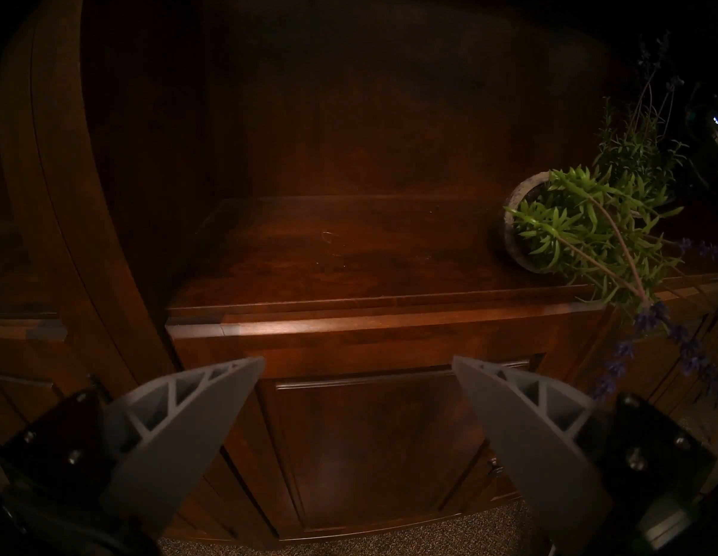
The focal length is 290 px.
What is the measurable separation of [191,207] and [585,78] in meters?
0.650

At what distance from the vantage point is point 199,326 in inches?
8.37

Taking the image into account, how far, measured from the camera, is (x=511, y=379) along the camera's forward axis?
0.268 feet

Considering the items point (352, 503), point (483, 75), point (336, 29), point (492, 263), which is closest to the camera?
point (492, 263)

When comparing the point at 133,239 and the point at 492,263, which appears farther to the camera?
the point at 492,263

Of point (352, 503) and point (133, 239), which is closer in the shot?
point (133, 239)

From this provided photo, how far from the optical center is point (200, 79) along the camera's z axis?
1.082ft

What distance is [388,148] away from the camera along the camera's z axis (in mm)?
442

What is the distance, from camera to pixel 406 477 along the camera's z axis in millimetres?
413

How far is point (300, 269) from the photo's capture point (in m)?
0.270

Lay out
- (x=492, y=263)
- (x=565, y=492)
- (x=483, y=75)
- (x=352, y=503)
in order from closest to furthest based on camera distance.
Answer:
(x=565, y=492) → (x=492, y=263) → (x=483, y=75) → (x=352, y=503)

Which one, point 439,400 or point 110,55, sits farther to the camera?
point 439,400

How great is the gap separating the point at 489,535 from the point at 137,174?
102.1cm

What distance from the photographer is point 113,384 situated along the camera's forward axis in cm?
21.8

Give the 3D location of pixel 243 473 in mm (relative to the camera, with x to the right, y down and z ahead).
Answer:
(-147, 250, 335)

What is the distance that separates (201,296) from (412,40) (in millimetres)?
423

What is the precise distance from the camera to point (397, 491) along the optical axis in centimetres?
44.2

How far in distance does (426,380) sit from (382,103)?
0.379 meters

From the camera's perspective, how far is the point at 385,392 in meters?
0.279

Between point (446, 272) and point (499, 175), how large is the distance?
0.319m

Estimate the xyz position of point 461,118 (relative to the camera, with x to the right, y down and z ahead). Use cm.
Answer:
(16.1, -25.0, 43.3)

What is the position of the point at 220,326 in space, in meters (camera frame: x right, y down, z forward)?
(-0.105, 0.037, 0.214)

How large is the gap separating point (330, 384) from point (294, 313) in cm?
8.1
